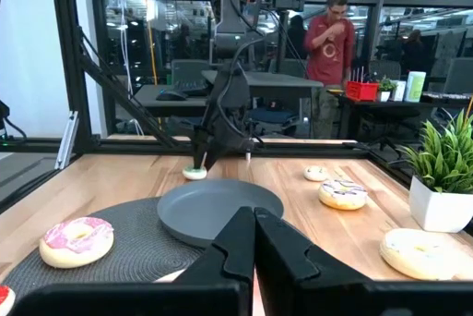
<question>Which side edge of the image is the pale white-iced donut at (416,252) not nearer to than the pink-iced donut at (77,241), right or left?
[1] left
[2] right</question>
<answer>1</answer>
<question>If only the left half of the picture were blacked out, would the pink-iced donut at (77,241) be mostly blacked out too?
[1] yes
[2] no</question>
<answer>1</answer>
